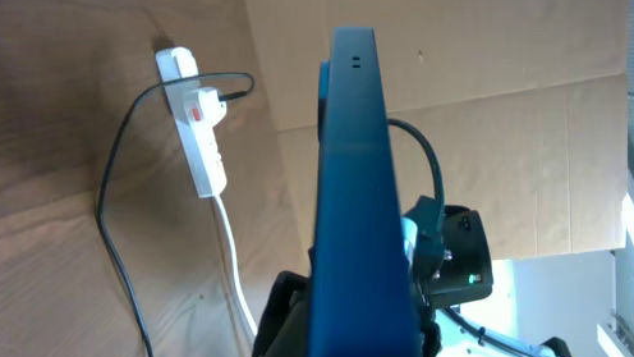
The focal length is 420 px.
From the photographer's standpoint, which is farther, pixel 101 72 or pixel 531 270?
pixel 531 270

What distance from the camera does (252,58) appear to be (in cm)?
92.0

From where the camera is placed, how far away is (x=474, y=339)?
0.37m

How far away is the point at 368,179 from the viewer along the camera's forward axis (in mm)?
80

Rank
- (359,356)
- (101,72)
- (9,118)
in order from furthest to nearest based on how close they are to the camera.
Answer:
1. (101,72)
2. (9,118)
3. (359,356)

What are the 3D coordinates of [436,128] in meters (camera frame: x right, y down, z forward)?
(0.270, -0.112, 0.922)

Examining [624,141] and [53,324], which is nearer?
[53,324]

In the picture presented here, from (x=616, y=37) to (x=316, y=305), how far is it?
3.274ft

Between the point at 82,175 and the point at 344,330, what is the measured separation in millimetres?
404

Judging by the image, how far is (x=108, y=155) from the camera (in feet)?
1.42

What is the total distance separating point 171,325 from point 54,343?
16.4 centimetres

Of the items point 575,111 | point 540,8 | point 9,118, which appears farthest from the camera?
point 575,111

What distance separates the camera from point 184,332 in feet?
1.70

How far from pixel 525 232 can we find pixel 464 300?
76.7cm

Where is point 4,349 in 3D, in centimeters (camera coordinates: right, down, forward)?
(-21.8, 12.0, 30.2)

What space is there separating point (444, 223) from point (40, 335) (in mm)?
320

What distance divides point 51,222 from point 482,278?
1.138ft

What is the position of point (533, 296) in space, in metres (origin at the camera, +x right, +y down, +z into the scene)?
(2.067, 1.122, 3.826)

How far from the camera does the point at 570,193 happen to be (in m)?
0.92

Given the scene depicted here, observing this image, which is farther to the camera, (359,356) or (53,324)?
(53,324)

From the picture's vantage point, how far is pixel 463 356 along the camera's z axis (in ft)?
1.17

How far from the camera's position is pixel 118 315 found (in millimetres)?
413

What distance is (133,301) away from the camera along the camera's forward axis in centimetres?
43.5
